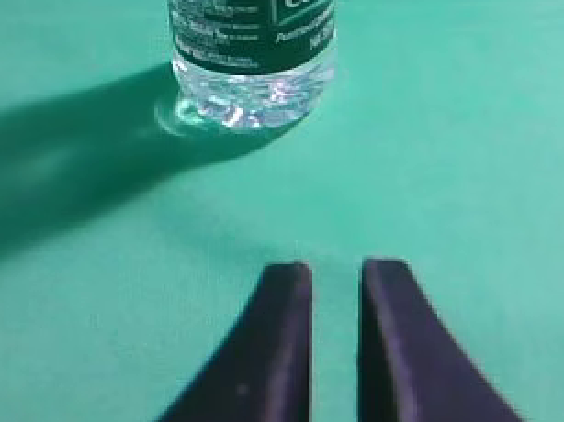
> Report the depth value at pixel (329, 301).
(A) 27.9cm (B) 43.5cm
A
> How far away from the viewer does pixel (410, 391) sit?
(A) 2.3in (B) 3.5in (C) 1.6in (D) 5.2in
B
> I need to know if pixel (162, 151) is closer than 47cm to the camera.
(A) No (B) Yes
B
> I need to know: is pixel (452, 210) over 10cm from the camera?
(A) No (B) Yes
B
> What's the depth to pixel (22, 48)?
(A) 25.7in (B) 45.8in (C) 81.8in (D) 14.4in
D
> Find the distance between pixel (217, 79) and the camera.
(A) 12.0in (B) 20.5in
A
